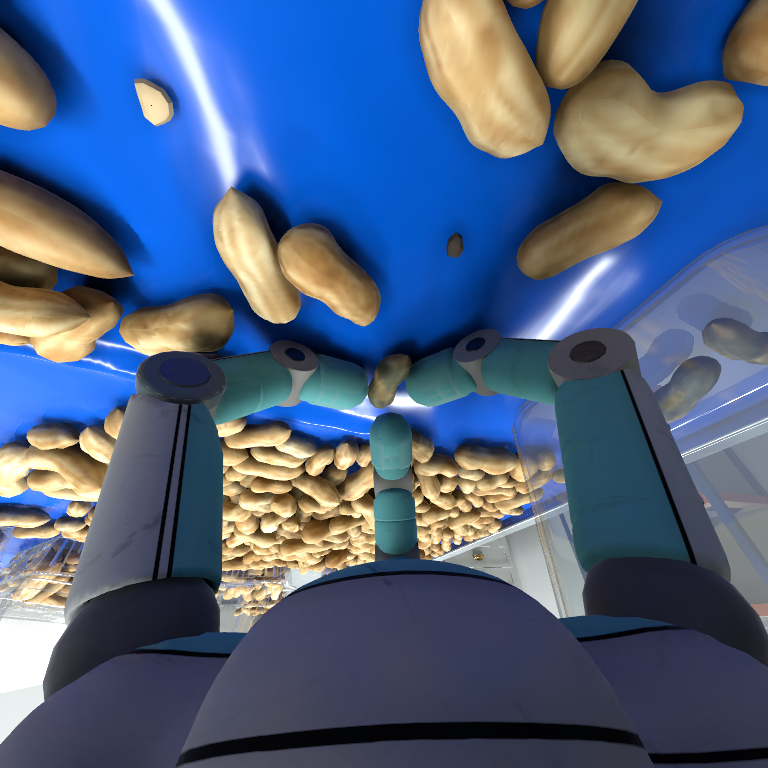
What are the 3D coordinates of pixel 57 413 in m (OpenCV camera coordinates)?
(-0.170, 0.015, 0.162)

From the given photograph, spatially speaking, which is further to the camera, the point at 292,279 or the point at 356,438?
the point at 356,438

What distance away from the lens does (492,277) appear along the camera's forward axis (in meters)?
0.11

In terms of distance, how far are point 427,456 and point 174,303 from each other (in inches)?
6.00

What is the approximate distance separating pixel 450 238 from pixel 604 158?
0.04 meters

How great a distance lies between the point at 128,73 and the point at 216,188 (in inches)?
0.96

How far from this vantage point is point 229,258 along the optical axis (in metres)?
0.09

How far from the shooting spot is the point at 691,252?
10.9 cm

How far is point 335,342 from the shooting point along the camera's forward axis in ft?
0.44

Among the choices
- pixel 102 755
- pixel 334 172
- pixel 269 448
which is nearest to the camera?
pixel 102 755

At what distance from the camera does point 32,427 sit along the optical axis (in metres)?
0.16

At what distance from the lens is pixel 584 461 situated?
0.07m

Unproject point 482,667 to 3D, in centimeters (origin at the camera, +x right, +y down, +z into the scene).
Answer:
(0.7, 2.1, 2.3)

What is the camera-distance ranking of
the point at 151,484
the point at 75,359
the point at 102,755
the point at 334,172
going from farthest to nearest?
the point at 75,359, the point at 334,172, the point at 151,484, the point at 102,755

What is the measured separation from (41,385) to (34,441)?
0.04 m

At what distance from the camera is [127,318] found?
0.11m

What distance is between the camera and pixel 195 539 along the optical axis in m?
0.06

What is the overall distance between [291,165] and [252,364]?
6.0 centimetres

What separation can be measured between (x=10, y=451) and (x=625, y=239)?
0.29 metres

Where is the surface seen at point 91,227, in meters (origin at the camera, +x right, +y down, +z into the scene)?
(-0.079, -0.042, 0.084)

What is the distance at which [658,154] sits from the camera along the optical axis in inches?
2.76

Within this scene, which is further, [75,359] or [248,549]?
[248,549]

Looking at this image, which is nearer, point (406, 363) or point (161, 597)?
point (161, 597)
